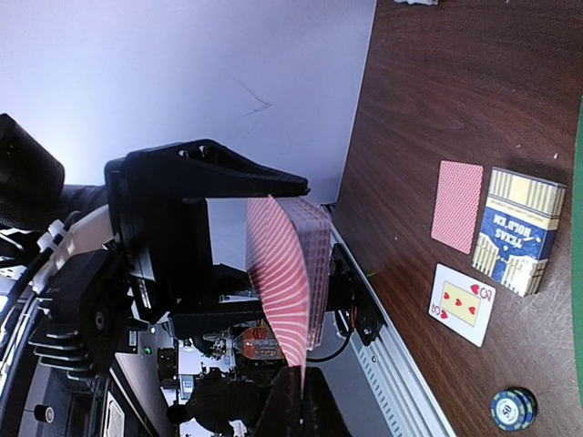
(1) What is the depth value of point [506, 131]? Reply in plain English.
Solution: 22.3 cm, roughly.
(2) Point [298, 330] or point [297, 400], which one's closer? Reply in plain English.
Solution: point [297, 400]
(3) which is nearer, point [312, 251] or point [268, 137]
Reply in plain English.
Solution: I'd say point [312, 251].
